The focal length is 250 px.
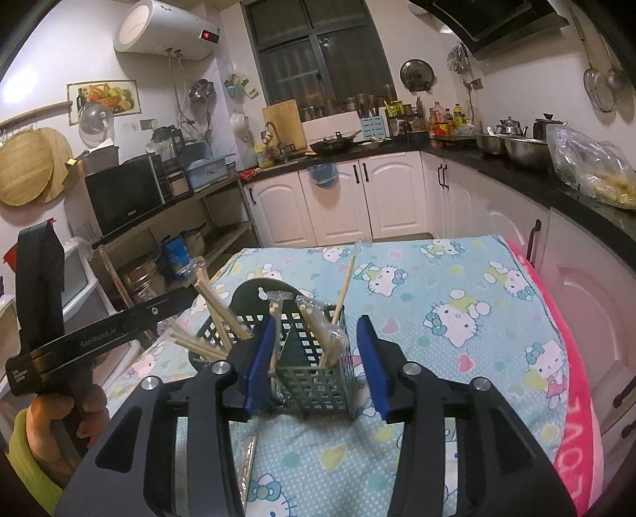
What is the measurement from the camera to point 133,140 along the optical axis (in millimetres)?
1068

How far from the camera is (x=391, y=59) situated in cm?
143.9

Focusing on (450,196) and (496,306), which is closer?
(496,306)

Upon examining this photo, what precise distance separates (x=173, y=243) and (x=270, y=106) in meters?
1.525

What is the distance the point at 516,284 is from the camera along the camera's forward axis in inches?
13.39

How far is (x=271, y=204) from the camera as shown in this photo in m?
1.698

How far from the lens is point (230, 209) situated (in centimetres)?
175.3

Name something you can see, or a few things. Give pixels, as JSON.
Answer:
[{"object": "caddy", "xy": [314, 358]}]

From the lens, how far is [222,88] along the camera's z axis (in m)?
1.538

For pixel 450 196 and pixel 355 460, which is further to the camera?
pixel 450 196

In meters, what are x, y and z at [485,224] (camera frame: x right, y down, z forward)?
(0.559, -0.125, 0.660)

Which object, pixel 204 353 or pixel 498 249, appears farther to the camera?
pixel 498 249

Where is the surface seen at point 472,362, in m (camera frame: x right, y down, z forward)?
(0.207, 0.133, 0.254)

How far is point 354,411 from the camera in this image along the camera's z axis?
0.805 feet

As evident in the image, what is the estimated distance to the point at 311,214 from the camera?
1.692m

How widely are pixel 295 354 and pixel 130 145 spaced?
160.0 cm

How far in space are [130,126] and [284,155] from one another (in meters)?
1.249

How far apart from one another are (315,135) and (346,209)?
0.810 metres
